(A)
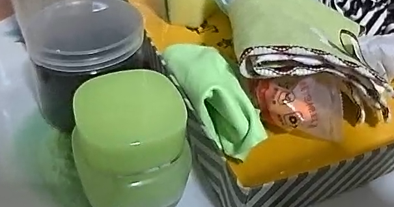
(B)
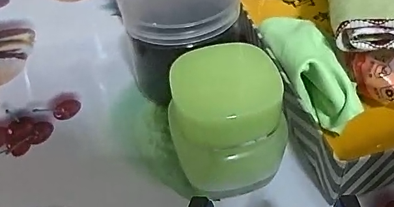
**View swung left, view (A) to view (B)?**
yes

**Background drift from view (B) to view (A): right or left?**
left

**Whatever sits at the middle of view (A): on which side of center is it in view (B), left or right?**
right

